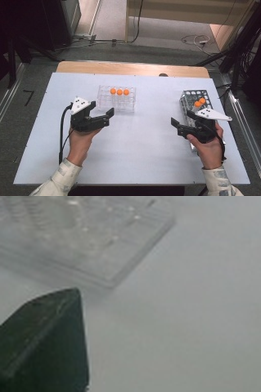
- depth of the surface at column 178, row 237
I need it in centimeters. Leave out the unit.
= 32.6
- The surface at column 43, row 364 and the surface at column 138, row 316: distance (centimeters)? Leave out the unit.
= 20.0
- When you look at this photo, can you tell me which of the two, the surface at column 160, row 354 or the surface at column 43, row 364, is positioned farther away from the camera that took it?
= surface at column 160, row 354
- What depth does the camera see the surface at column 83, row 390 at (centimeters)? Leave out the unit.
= 10.0
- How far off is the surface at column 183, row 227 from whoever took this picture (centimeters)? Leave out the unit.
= 33.4
